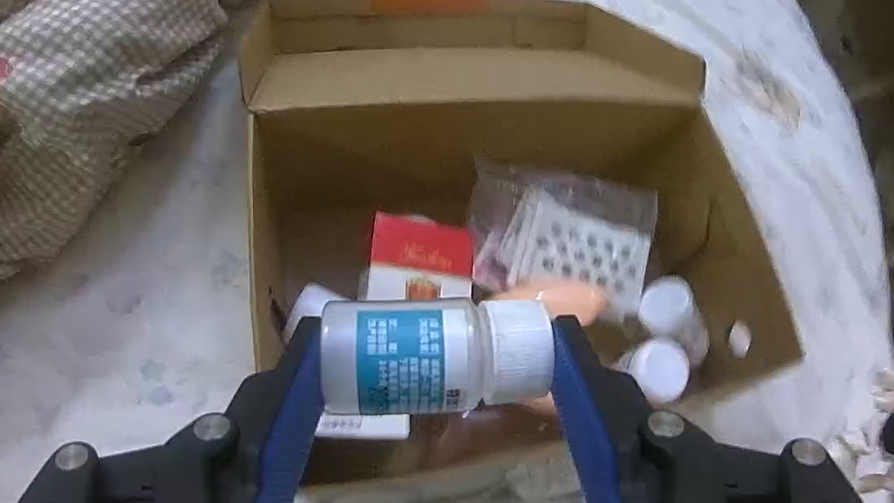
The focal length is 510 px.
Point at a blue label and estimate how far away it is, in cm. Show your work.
Location: (397, 344)
Opposite edges: (356, 361), (443, 359)
Apparent size = √((443 − 356)² + (361 − 359)²) = 87 px
True size ≈ 2.0 cm
Depth = focal length × true size / apparent size = 510 × 2.0 / 87 = 11.7 cm
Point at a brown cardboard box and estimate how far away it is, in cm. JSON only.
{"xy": [375, 101], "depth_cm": 25.4}
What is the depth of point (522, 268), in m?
0.287
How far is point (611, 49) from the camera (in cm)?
40.4
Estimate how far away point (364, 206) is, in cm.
33.3
